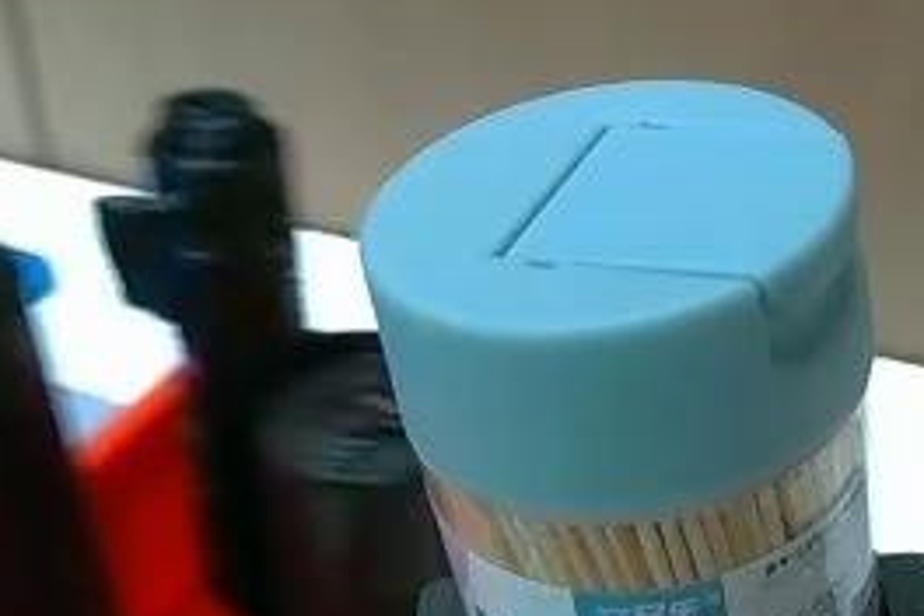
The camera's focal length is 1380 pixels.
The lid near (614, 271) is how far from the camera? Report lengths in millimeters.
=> 112 millimeters
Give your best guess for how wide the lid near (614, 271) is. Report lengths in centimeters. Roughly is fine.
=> 4 centimeters
